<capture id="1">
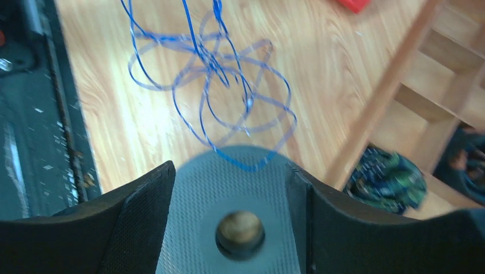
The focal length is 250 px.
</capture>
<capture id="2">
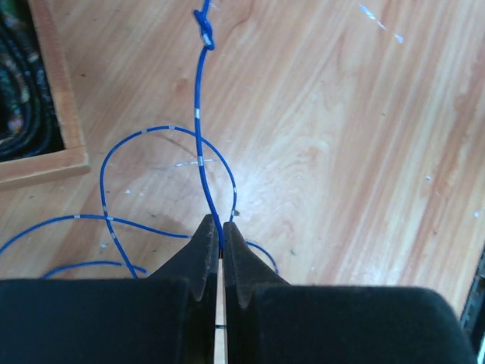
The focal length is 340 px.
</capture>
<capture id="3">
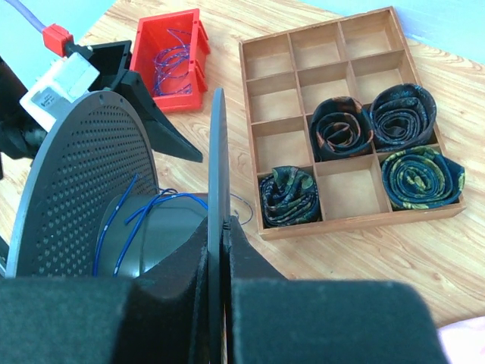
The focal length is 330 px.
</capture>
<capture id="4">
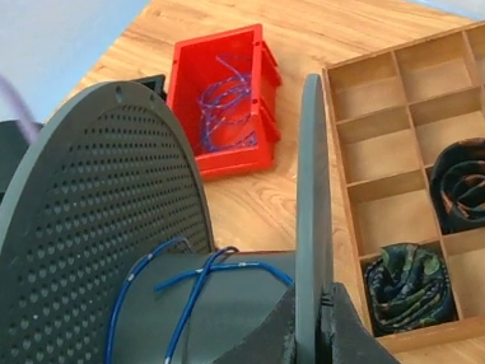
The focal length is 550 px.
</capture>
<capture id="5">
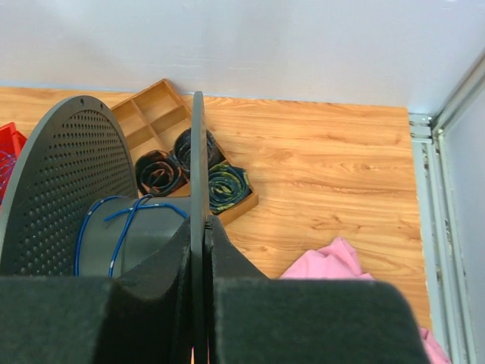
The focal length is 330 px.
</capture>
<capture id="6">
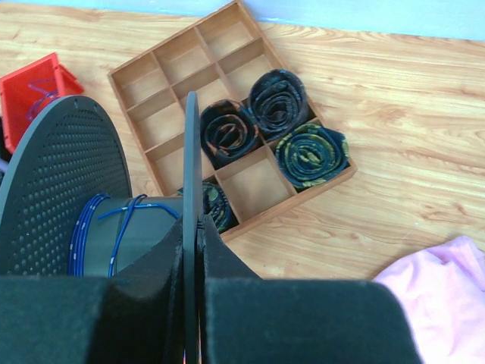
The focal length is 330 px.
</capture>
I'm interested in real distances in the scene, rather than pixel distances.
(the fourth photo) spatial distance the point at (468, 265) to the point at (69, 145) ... 47.1 centimetres.
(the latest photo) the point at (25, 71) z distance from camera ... 53.5 centimetres.
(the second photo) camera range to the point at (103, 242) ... 16.3 centimetres.
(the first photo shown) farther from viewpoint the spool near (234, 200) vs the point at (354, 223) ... The spool near (234, 200).
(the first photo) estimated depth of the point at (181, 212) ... 26.5 centimetres.
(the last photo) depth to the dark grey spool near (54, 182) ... 13.2 centimetres.
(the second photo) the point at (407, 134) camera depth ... 24.6 centimetres.
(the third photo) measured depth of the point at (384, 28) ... 56.2 centimetres.
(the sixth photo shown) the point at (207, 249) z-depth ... 9.9 centimetres.
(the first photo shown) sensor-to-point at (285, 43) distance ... 35.4 centimetres.
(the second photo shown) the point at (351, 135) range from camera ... 22.6 centimetres.
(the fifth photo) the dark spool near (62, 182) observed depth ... 13.4 centimetres.
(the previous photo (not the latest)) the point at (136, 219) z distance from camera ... 15.9 centimetres.
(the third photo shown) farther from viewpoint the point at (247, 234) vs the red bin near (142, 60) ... The red bin near (142, 60).
